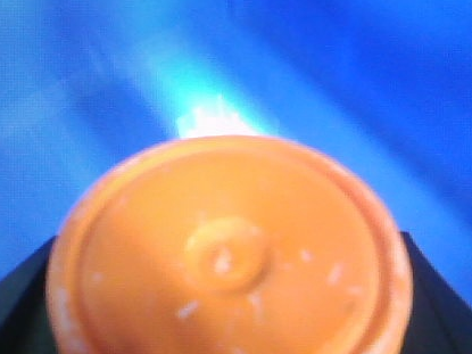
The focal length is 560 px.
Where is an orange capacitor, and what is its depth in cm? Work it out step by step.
Location: (230, 271)
Edge pixels: (48, 272), (410, 272)
Span in pixels = 410 - 48 = 362 px
Physical span: about 5.2 cm
Distance = focal length * physical span / span in pixels = 560 * 5.2 / 362 = 8.0 cm
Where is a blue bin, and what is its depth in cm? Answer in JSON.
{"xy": [395, 18], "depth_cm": 32.4}
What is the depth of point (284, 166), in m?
0.091
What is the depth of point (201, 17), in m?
0.459
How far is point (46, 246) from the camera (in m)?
0.100
